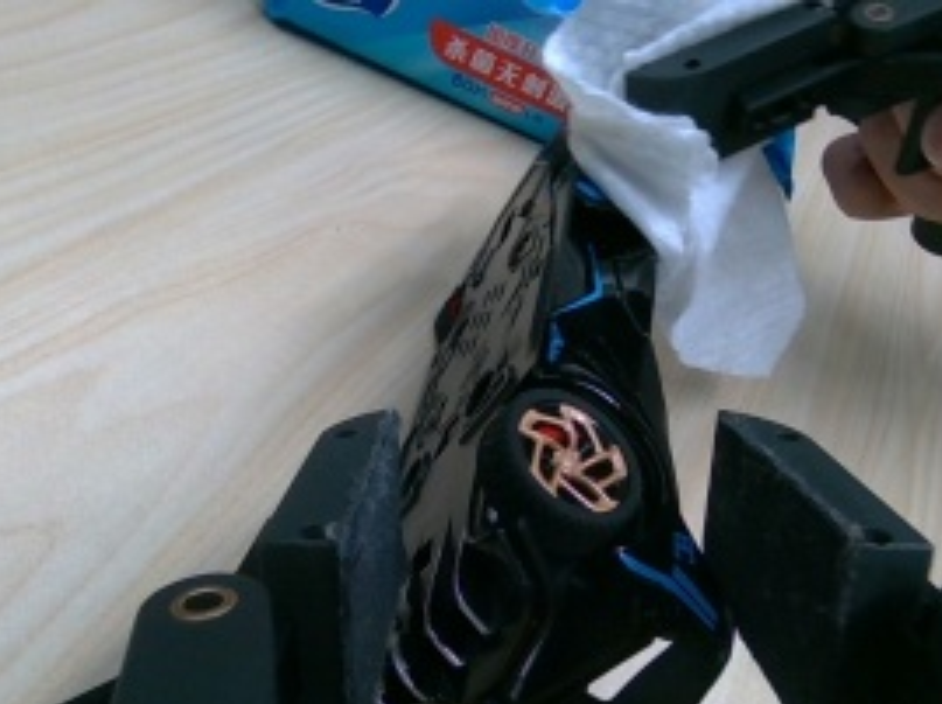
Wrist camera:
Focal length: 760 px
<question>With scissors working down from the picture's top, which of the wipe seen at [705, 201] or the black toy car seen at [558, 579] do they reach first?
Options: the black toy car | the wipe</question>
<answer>the wipe</answer>
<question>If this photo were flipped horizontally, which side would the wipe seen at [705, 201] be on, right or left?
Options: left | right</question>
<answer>left</answer>
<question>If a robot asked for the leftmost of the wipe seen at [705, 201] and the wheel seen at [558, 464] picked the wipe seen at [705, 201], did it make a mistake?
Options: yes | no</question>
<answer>yes</answer>
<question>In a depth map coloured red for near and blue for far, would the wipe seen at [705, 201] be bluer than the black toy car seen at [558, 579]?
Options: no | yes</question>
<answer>yes</answer>
